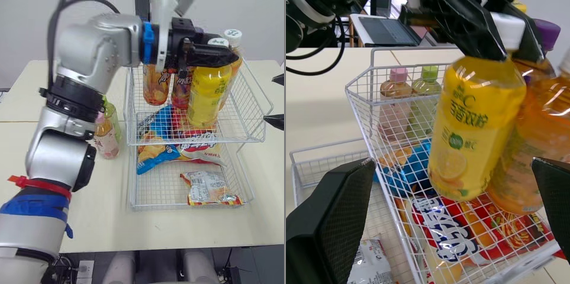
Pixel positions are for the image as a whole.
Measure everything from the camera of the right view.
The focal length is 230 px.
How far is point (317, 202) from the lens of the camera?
6.4 centimetres

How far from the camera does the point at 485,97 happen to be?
0.493ft

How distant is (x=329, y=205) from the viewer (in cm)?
6.3

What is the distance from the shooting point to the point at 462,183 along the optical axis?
0.210 metres

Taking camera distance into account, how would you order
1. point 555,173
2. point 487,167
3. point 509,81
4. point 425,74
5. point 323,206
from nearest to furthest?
point 323,206, point 555,173, point 509,81, point 487,167, point 425,74

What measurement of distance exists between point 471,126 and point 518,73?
0.163ft

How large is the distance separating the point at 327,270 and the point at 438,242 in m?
0.229

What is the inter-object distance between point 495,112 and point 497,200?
0.414ft

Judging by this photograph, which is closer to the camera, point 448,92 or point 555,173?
point 555,173

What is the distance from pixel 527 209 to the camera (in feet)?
0.778

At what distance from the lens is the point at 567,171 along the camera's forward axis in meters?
0.076

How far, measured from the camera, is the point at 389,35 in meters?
1.207

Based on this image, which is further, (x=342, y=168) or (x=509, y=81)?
(x=509, y=81)

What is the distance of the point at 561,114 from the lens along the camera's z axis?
0.166 metres

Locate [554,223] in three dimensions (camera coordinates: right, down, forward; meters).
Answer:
(0.047, 0.031, 0.084)

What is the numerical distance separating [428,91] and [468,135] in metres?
0.285

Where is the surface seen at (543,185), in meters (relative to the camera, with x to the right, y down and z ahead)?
(0.048, 0.018, 0.094)
